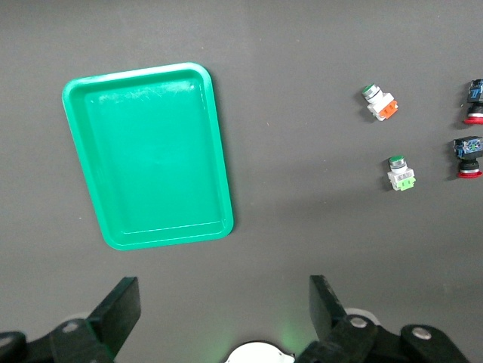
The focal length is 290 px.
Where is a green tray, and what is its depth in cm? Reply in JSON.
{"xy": [145, 128], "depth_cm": 54.8}
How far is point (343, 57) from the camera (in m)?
0.52
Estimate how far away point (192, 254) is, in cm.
62.7
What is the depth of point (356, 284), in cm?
65.2
